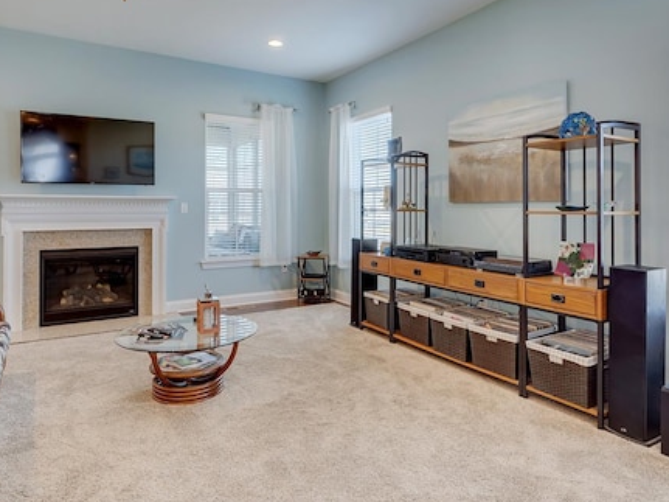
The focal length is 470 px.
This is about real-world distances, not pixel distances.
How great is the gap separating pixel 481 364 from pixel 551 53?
2289mm

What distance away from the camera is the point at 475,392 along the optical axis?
3.10 m

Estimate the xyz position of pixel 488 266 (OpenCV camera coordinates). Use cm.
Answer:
(107, 10, 326)

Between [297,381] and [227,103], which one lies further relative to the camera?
[227,103]

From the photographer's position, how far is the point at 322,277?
5.96m

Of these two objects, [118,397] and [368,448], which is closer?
[368,448]

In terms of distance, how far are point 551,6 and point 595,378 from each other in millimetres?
2548

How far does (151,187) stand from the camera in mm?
5254

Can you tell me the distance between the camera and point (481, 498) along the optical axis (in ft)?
6.48

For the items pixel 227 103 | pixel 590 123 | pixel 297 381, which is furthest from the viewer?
pixel 227 103

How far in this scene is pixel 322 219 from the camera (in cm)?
641

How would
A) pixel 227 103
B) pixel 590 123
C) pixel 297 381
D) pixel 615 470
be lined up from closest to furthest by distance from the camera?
pixel 615 470
pixel 590 123
pixel 297 381
pixel 227 103

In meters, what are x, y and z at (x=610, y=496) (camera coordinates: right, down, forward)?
(1.14, 1.00, 1.97)

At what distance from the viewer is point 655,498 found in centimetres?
196

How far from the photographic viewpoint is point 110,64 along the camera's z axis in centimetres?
491

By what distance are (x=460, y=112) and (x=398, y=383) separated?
239 cm

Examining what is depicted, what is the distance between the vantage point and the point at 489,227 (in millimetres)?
3891

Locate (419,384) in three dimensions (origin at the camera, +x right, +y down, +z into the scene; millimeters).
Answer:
(580, 896, 3222)

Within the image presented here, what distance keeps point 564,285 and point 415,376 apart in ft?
3.95

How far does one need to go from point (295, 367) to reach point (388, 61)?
3377 mm

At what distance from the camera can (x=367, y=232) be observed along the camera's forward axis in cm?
552

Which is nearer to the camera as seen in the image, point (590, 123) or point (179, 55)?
point (590, 123)

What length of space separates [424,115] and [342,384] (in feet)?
8.90
